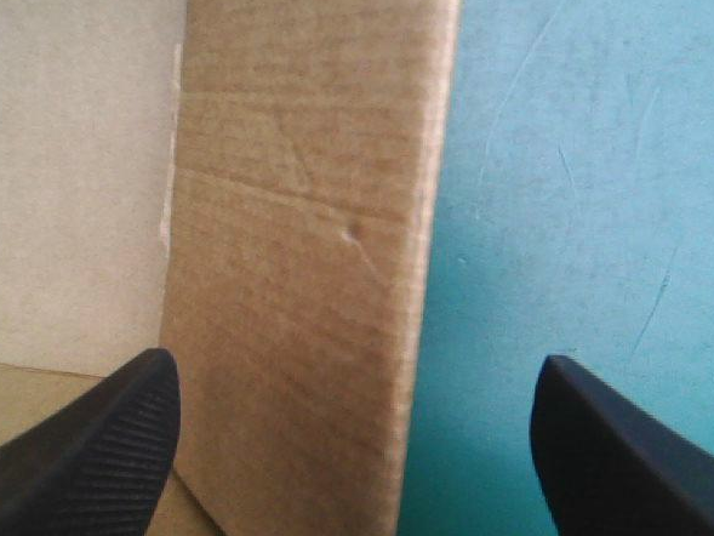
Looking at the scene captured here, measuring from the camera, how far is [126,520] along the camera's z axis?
0.101 meters

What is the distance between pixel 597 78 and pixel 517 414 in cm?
11.7

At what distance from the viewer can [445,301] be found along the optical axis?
0.687 feet

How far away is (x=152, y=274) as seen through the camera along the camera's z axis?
0.693ft

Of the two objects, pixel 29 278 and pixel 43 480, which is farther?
pixel 29 278

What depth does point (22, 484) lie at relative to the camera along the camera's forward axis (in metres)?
0.073

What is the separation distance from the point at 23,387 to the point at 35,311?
27mm

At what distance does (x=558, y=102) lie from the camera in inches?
7.81

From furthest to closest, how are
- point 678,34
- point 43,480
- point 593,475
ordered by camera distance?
point 678,34
point 593,475
point 43,480

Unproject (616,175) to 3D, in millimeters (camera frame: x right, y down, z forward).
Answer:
(86, -31, 201)

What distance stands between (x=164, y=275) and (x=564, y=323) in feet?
0.459

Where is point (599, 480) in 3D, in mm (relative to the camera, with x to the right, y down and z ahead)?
(38, 33, 96)

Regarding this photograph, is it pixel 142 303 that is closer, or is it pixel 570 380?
pixel 570 380

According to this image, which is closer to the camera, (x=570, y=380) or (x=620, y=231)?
(x=570, y=380)

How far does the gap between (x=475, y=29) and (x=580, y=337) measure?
0.361 ft

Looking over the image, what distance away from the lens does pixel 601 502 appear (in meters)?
0.096

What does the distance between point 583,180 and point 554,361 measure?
0.105 metres

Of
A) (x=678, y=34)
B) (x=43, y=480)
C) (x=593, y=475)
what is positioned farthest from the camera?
(x=678, y=34)

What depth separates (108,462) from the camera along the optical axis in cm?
9.2

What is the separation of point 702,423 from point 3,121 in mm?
262

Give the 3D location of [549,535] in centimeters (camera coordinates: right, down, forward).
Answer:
(6.8, 9.4, 21.9)

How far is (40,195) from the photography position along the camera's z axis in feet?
0.686

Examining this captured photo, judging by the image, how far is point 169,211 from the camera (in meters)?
0.207
